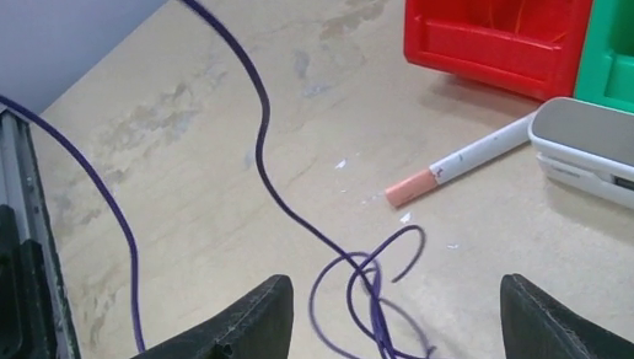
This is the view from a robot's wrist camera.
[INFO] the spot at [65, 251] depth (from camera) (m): 0.480
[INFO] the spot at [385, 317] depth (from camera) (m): 0.276
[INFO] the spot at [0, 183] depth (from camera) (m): 0.612
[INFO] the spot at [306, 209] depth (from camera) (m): 0.353
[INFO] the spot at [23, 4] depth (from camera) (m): 0.663
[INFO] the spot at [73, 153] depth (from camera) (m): 0.574
